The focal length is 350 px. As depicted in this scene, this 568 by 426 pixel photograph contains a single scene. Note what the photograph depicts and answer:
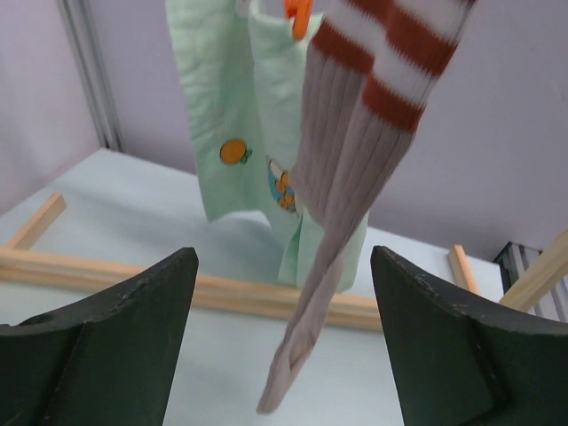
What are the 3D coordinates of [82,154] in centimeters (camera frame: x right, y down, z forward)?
(-35.6, -9.6, 60.4)

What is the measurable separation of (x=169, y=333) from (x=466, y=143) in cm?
46.7

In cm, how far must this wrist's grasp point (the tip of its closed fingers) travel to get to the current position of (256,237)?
35.7

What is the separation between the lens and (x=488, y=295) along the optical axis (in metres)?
0.461

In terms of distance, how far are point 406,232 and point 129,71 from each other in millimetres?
524

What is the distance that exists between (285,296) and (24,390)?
0.355 metres

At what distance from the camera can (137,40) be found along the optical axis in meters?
0.522

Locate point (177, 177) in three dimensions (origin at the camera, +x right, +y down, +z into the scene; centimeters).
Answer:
(-18.4, -5.6, 58.7)

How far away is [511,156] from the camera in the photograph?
0.460 meters

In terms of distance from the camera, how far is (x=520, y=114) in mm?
425

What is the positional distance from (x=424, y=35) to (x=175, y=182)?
529mm

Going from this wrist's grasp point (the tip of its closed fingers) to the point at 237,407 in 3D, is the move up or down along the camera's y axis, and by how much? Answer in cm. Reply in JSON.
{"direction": "down", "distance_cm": 17.6}

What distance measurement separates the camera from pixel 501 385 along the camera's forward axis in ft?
0.202

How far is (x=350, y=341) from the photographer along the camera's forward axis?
15.84 inches

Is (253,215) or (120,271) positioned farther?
(253,215)

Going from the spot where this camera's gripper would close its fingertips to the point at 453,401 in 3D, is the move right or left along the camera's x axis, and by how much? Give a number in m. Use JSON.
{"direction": "right", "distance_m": 0.040}

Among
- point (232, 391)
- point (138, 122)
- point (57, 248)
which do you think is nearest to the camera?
point (232, 391)

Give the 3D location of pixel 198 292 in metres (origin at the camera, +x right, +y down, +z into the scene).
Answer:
(-0.104, 0.097, 0.409)

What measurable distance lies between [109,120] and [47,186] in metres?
0.156

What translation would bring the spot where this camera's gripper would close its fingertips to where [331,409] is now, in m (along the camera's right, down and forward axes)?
(0.047, 0.182, 0.195)

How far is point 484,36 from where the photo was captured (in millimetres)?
388

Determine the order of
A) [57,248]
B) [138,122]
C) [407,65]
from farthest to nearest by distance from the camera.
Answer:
[138,122] → [57,248] → [407,65]

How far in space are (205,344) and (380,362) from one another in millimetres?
196

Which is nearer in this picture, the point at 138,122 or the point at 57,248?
the point at 57,248

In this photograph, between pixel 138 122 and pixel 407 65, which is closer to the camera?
pixel 407 65

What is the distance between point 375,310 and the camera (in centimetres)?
40.6

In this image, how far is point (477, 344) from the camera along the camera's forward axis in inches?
2.69
